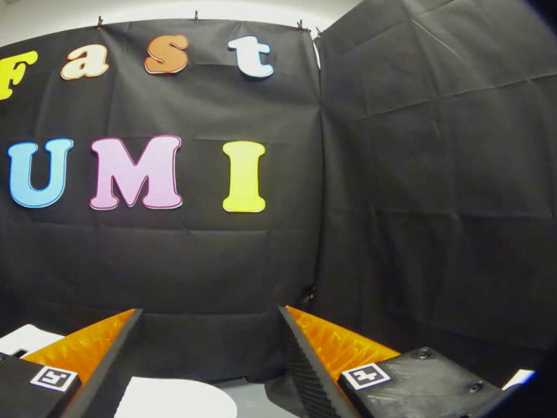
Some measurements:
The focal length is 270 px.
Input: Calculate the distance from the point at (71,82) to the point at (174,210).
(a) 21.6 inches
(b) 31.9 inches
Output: b
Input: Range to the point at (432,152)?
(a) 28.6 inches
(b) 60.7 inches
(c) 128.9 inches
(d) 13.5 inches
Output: a
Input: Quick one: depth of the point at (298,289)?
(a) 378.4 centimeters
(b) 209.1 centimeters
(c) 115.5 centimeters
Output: c
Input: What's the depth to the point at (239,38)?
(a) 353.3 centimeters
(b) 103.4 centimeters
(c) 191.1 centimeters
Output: b
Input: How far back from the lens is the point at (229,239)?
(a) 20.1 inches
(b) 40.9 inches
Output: b
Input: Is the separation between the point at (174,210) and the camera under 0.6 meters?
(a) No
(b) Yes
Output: a
